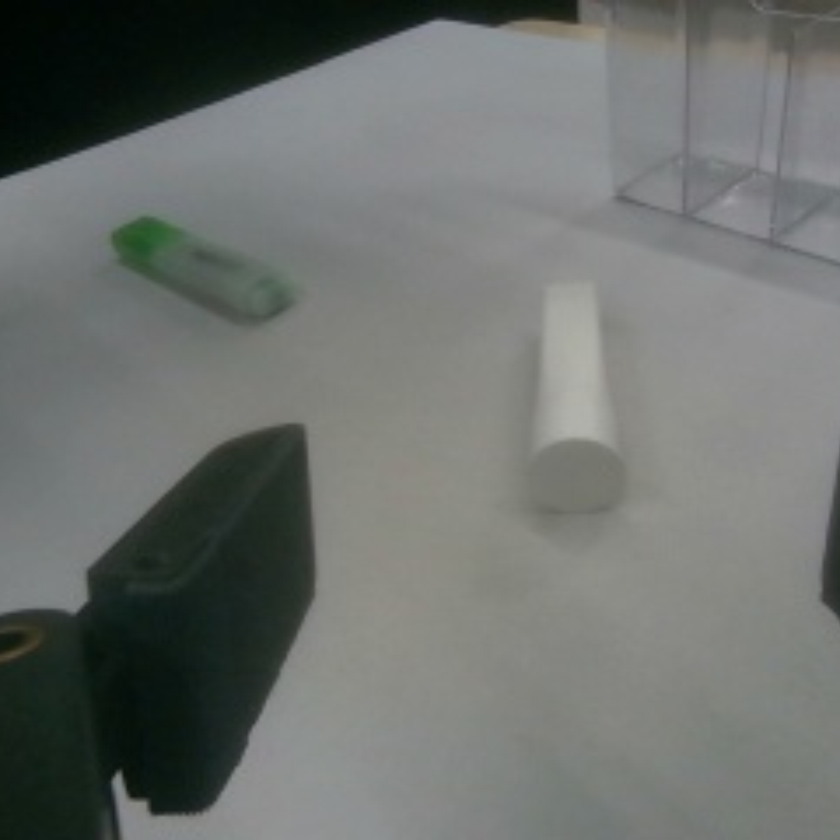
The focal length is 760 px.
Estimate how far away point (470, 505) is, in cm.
21.8
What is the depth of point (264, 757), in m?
0.168
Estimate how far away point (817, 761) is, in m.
0.153
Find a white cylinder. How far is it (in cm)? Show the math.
Location: (575, 470)
Edges: (537, 399), (610, 399)
Size in pixels = 610 - 537 = 73 px
True size ≈ 2.0 cm
Depth = focal length · true size / size in pixels = 760 · 2.0 / 73 = 20.8 cm
